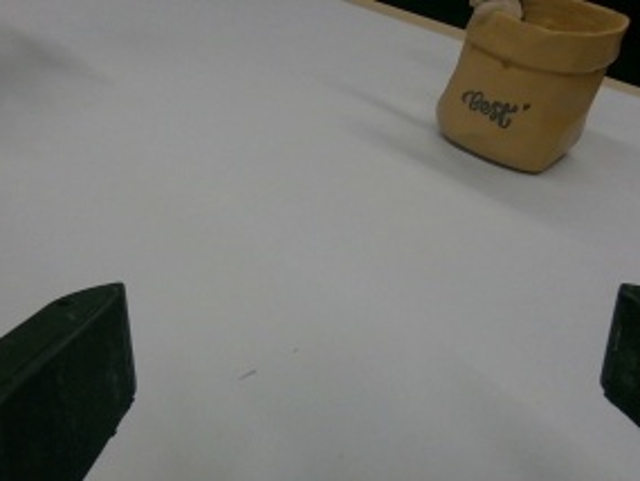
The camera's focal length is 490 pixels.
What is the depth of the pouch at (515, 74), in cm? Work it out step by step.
Actual size ~ 7.3 cm
Edge pixels: (461, 56), (593, 100)
Size in pixels = sqrt((593 - 461)**2 + (100 - 56)**2) = 139 px
Depth = focal length * actual size / size in pixels = 490 * 7.3 / 139 = 25.7 cm
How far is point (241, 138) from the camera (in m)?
0.293
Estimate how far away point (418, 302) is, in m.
0.199
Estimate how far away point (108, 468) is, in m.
0.140
